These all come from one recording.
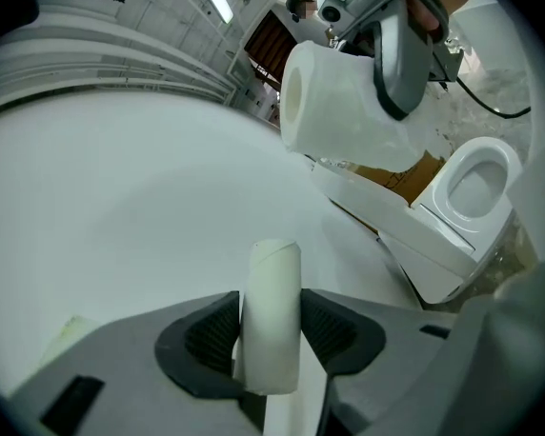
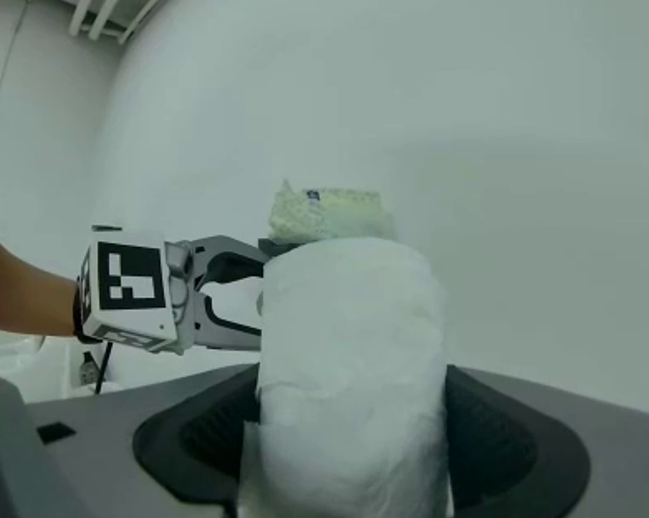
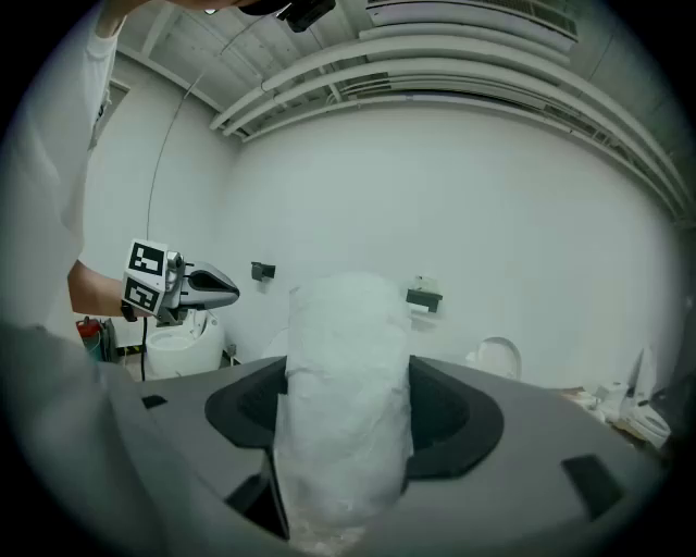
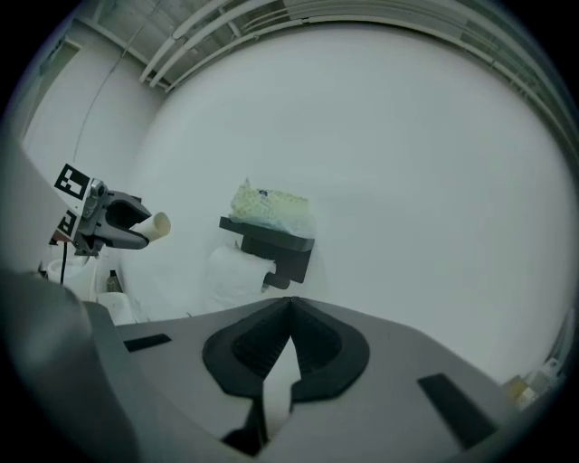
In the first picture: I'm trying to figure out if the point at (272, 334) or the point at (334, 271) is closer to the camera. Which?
the point at (272, 334)

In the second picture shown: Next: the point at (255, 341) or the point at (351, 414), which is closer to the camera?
the point at (351, 414)

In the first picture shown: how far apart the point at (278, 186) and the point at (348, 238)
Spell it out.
three hundred forty-three millimetres

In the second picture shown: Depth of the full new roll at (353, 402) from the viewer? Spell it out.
sixty-seven millimetres

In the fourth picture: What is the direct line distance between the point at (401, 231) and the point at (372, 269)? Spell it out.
ninety-four millimetres

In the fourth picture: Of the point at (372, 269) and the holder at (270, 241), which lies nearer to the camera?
the holder at (270, 241)

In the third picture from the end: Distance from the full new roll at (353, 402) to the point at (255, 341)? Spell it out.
two hundred six millimetres

